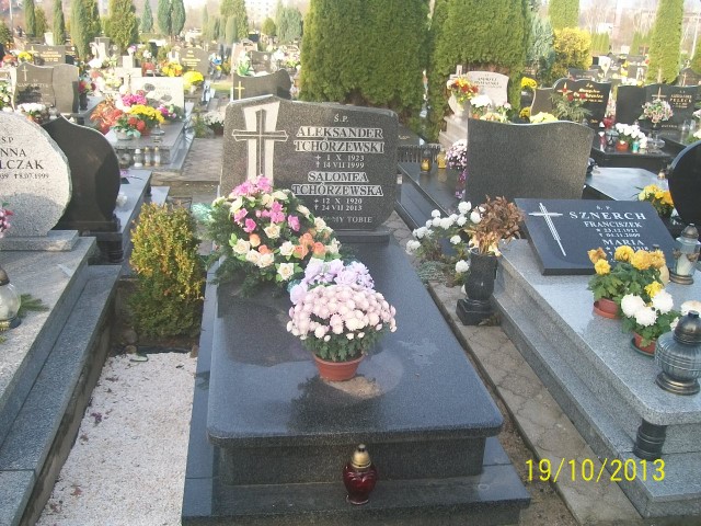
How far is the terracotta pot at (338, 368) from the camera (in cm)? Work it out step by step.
Opposite edges: (313, 358), (363, 358)
Physical span: about 16.7 cm
Span in pixels = 363 - 313 = 50 px
Focal length: about 730 px
Depth = focal length * physical span / span in pixels = 730 * 16.7 / 50 = 243.8 cm
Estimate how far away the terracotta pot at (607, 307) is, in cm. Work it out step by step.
Opposite edges: (593, 308), (618, 308)
Physical span: about 10.6 cm
Span in pixels = 618 - 593 = 25 px
Depth = focal length * physical span / span in pixels = 730 * 10.6 / 25 = 309.5 cm
